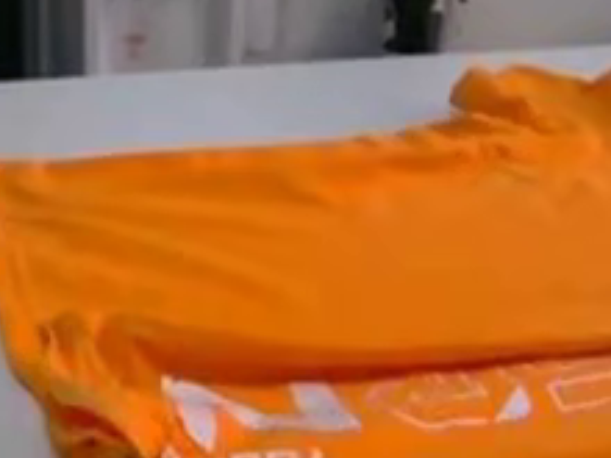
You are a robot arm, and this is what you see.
depth difference (the surface at (68, 43) farther than the surface at (506, 165)) ... 110.3 cm
dist the surface at (293, 353) to the surface at (4, 209) ... 17.4 cm
estimated depth of the surface at (604, 31) ... 249.1 cm
distance from camera to the surface at (523, 151) ... 54.5 cm
lens-to-surface at (1, 134) distance ... 52.8 cm
the surface at (293, 353) compared to the surface at (4, 209), nearer ... the surface at (293, 353)
